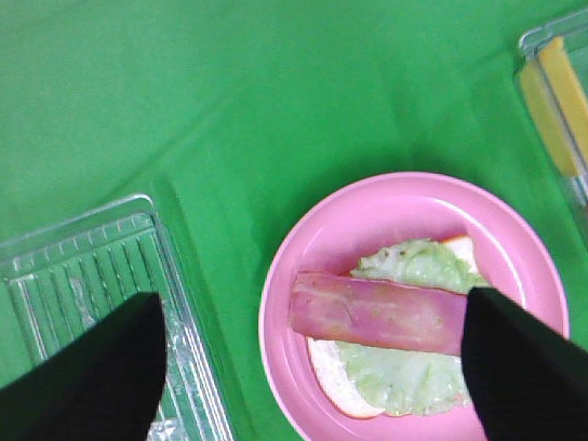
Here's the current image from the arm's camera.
distance from camera to pixel 438,159 (metres): 0.400
distance from camera to the bacon strip at 378,311 (metres): 0.365
pixel 151,192 depth estimate (metres): 0.403
depth reading for pixel 391,151 (metres): 0.401
